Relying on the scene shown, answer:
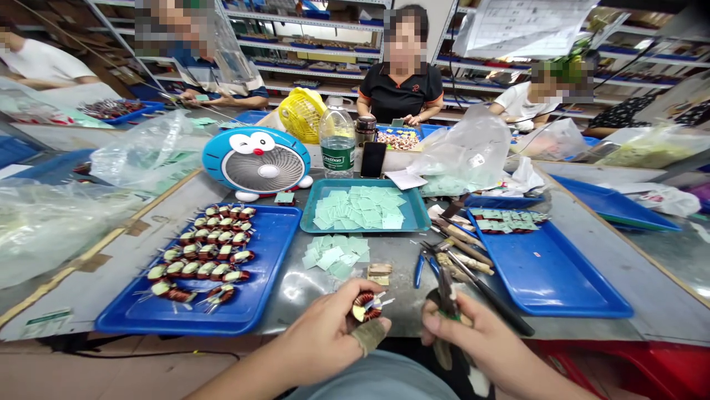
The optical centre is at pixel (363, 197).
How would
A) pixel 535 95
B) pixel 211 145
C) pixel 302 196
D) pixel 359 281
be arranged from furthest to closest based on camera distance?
1. pixel 535 95
2. pixel 302 196
3. pixel 211 145
4. pixel 359 281

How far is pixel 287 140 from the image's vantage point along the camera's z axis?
43.6 cm

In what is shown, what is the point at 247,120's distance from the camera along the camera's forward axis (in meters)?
0.969

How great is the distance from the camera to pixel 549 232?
525mm

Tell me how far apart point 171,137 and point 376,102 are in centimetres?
103.2

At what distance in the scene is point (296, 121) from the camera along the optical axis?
61.1 cm

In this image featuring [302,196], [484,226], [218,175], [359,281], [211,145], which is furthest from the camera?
[302,196]

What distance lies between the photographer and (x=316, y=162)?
657mm

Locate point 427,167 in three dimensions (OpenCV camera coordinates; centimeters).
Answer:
(17.5, -11.0, 48.3)

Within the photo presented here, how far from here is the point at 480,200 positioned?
0.553 metres

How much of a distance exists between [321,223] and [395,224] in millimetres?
203

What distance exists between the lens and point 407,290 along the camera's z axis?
1.237ft

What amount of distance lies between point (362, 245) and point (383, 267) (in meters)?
0.097

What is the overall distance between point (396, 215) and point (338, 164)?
10.43 inches

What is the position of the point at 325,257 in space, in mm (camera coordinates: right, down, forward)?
(-87, 182, 399)

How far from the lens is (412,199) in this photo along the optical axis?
0.551m

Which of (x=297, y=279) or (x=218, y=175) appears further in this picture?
(x=218, y=175)

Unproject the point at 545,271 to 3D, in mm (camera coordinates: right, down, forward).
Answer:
(453, 246, 440)

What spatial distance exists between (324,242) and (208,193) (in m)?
0.357

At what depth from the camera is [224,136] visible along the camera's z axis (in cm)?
36.8

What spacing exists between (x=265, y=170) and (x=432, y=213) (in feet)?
1.609

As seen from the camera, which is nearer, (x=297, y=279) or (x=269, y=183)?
(x=297, y=279)

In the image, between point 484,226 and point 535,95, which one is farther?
point 535,95
